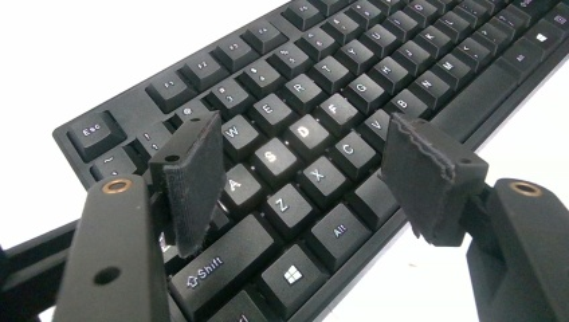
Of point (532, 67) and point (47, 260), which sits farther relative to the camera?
point (532, 67)

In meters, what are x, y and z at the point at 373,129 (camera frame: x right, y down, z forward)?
(0.039, -0.014, 0.128)

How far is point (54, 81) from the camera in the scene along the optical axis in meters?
0.157

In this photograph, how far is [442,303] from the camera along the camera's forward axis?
115mm

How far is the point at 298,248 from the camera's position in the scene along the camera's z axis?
0.105m

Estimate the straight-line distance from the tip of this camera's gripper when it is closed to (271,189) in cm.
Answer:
2.2

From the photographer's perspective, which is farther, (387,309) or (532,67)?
(532,67)

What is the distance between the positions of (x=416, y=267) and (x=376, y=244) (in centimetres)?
2.6

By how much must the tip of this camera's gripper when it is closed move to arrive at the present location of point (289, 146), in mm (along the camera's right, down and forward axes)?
(-3, -1, 18)

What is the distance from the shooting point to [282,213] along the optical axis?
110mm

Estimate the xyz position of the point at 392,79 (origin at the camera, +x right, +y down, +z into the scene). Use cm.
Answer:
(5.2, -4.0, 14.1)

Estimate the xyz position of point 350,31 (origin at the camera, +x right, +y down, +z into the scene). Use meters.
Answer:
(0.035, -0.069, 0.154)

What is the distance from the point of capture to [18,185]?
0.130 meters

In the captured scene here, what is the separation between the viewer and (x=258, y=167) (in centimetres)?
12.0

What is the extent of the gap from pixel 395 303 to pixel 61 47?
22.0 cm

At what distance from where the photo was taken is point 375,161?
12.5 cm

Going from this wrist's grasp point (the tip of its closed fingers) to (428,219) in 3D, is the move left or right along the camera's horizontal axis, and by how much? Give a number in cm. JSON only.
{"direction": "right", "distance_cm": 2.9}

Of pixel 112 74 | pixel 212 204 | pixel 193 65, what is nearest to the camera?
pixel 212 204

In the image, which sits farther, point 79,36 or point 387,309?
point 79,36

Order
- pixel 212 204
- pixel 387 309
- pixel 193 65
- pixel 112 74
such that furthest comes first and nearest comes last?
pixel 112 74 > pixel 193 65 > pixel 387 309 > pixel 212 204

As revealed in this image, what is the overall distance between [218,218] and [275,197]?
0.075 ft

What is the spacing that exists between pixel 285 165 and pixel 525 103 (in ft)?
0.489

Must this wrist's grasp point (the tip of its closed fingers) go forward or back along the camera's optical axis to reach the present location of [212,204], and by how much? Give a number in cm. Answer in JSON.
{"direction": "back", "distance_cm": 2.2}

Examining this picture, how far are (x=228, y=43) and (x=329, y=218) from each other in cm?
9.9

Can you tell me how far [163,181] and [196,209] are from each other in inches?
0.45

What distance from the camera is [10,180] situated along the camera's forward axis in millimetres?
131

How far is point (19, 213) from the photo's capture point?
0.124m
